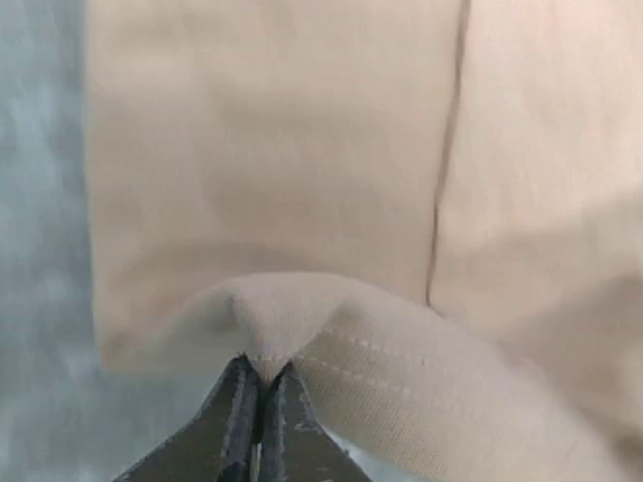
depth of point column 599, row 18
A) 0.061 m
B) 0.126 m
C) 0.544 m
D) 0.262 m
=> D) 0.262 m
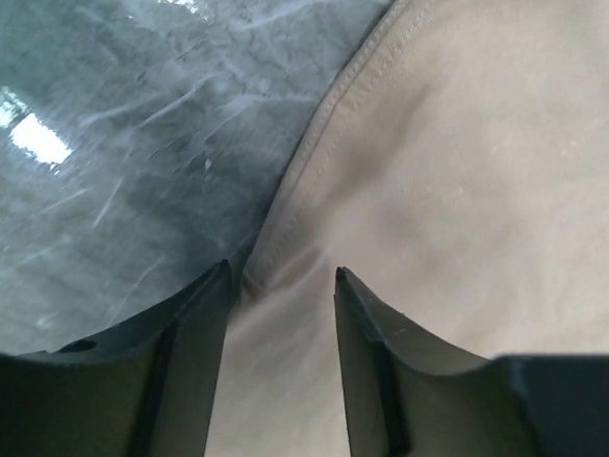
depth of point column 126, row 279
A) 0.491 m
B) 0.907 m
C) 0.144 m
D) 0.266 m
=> C) 0.144 m
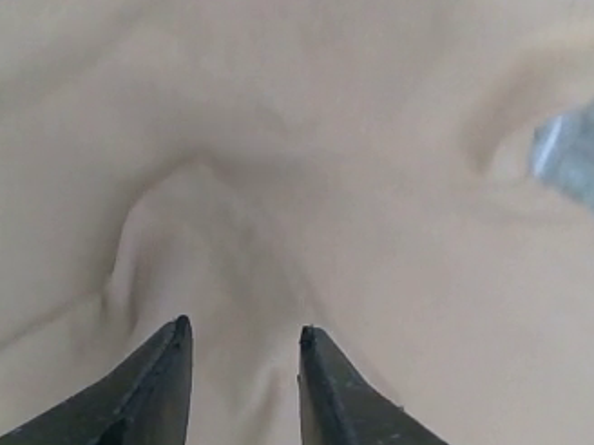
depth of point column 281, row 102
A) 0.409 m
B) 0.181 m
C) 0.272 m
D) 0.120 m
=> C) 0.272 m
